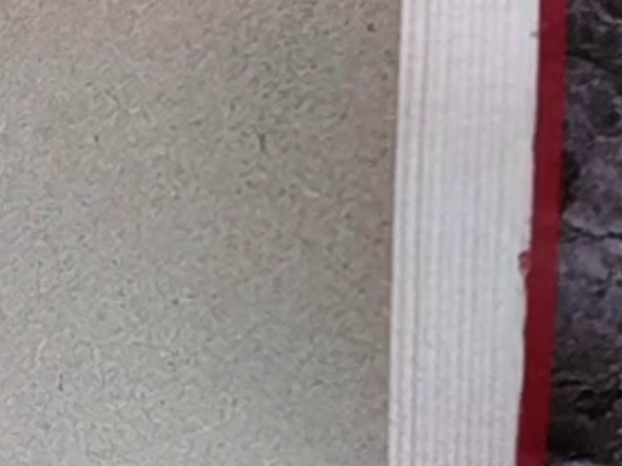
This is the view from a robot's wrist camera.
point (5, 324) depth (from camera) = 0.138 metres.
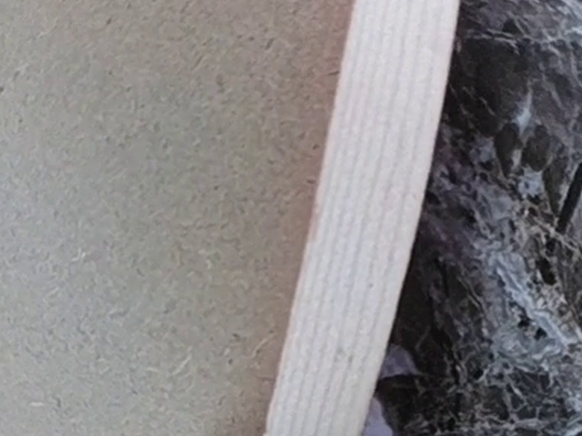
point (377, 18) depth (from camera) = 0.074 metres.
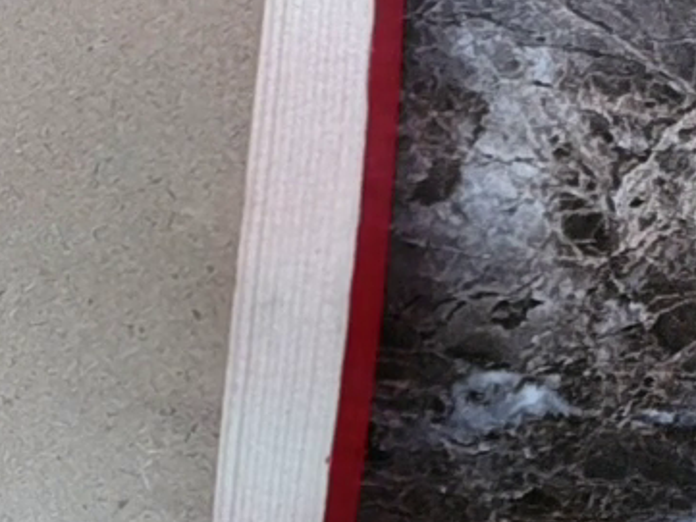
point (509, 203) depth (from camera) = 0.096 metres.
